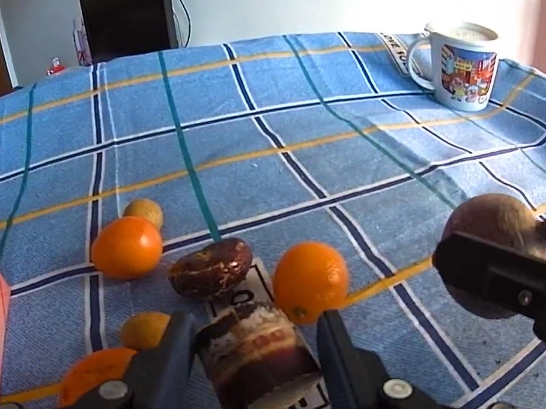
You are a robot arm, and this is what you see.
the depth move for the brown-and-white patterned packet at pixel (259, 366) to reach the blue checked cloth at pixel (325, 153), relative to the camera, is farther
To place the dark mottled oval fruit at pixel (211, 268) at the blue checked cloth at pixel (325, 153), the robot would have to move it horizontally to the right in the image.
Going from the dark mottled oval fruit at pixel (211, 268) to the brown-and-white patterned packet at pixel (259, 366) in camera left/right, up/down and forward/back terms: 2.1cm right, 2.1cm down and 6.8cm back.
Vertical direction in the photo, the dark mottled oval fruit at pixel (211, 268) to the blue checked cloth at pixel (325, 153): up.
